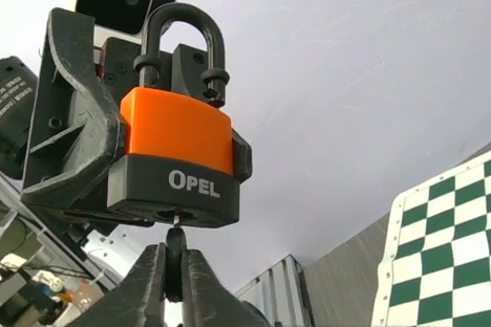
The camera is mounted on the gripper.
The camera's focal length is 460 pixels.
Q: Quick check: fingertips to the black shackle @ (x=175, y=12), along the approach axis, how far? [inches] Leave out the unit.
A: 3.1
